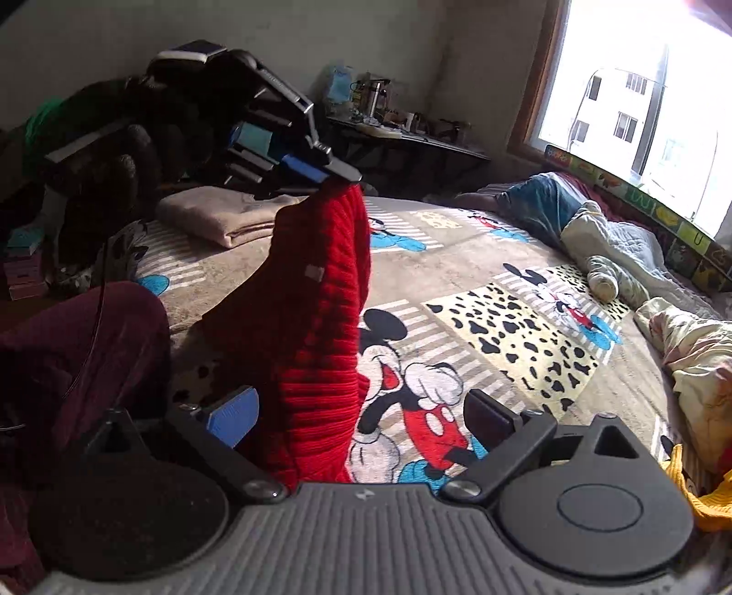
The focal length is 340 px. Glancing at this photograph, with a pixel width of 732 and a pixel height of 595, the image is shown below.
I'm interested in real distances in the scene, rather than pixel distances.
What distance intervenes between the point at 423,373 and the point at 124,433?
1.350 ft

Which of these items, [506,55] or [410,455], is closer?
[410,455]

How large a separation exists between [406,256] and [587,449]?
2.351 ft

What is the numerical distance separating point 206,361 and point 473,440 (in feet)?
1.09

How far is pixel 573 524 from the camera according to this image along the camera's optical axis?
4.2 centimetres

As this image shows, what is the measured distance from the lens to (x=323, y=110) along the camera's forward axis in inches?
59.92

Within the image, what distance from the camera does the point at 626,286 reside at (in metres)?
0.95

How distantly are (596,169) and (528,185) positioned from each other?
19.58 inches

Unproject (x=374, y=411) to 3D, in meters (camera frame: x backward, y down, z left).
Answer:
(-0.376, 0.116, -0.013)

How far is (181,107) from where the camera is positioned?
174 millimetres

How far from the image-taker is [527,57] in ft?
4.87

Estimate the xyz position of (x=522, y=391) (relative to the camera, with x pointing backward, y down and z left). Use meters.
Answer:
(-0.458, 0.122, -0.238)

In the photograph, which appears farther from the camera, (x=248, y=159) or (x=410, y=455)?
(x=410, y=455)

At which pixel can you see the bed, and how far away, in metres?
(457, 270), 0.770 metres

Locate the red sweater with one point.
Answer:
[316, 320]

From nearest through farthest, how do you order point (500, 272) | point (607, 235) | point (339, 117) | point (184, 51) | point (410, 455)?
1. point (184, 51)
2. point (410, 455)
3. point (500, 272)
4. point (607, 235)
5. point (339, 117)

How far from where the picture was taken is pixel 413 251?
0.80 metres

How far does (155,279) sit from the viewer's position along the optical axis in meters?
0.48

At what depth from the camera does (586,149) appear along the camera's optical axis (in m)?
1.43
